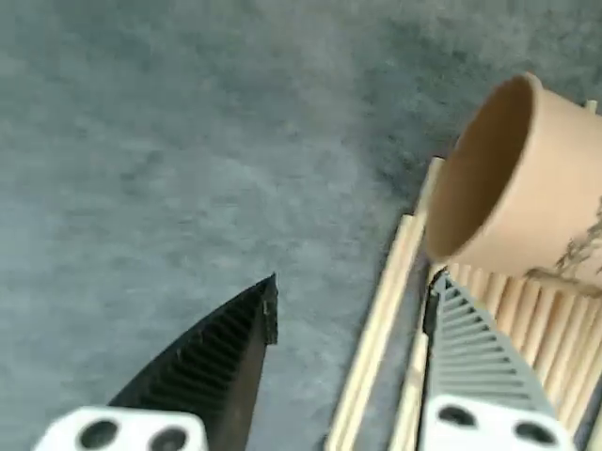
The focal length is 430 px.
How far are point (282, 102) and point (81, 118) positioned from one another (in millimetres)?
87

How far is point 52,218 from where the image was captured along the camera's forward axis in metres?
0.192

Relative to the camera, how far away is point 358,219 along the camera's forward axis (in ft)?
0.630

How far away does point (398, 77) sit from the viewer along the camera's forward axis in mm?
186

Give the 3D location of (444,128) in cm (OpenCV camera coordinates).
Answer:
(6.6, -4.0, 18.7)

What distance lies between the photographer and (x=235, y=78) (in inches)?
7.25

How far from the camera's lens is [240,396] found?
0.318 ft

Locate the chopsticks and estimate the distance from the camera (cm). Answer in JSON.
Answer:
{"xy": [376, 329], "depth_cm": 19.7}

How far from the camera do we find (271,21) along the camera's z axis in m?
0.184

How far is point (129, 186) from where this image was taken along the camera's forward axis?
190mm

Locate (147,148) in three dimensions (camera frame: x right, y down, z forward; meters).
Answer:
(-0.064, -0.031, 0.188)

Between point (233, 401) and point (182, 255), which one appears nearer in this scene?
point (233, 401)

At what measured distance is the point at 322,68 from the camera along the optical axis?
0.185 m

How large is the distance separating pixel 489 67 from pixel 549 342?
0.125 metres

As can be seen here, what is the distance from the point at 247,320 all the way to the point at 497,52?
0.155m

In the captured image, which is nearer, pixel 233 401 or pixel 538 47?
pixel 233 401

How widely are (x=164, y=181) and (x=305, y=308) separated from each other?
0.281ft

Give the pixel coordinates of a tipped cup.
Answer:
[527, 179]
